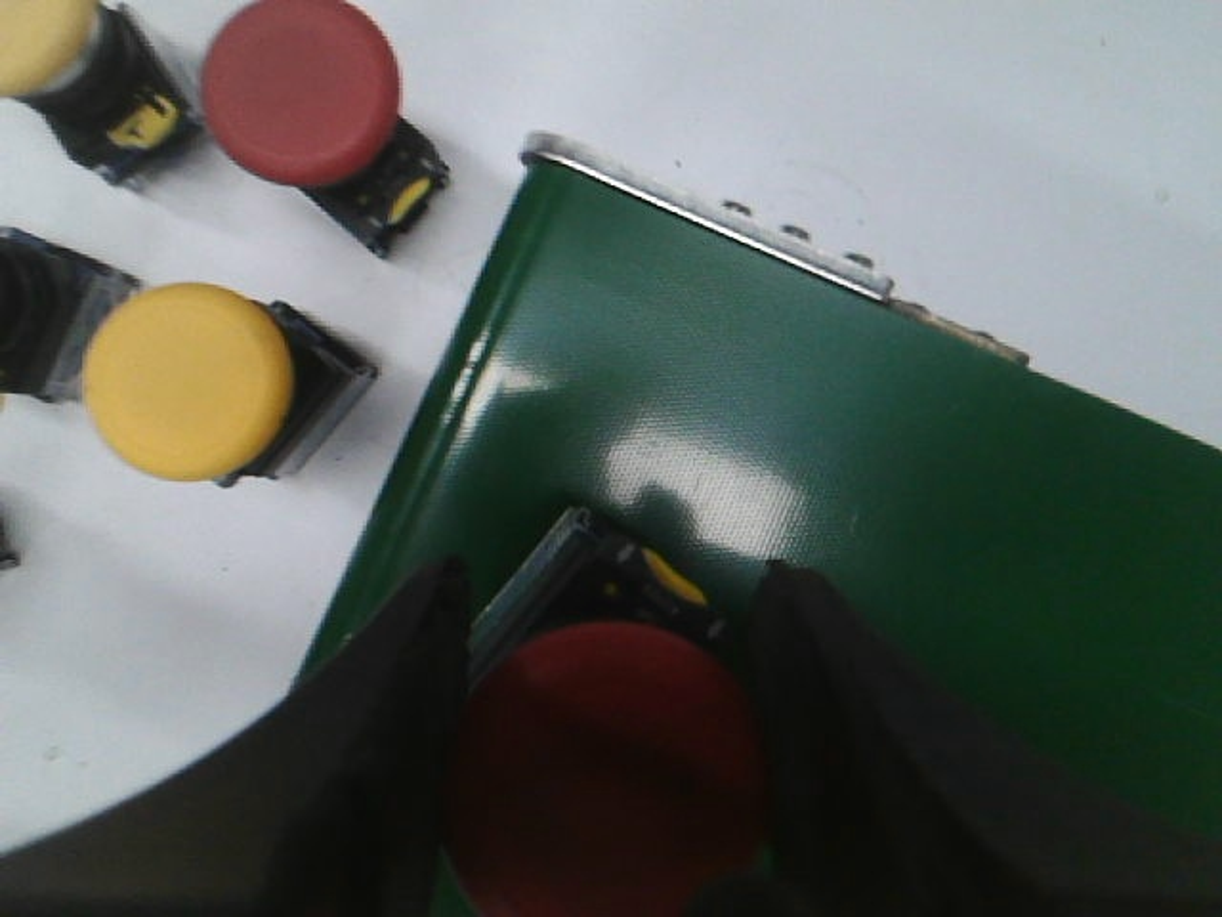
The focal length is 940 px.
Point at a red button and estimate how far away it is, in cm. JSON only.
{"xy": [298, 71], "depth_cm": 18.3}
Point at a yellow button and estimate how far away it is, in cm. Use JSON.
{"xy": [188, 363], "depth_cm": 18.0}
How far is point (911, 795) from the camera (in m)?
0.063
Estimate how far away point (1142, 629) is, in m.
0.194
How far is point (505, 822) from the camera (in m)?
0.064
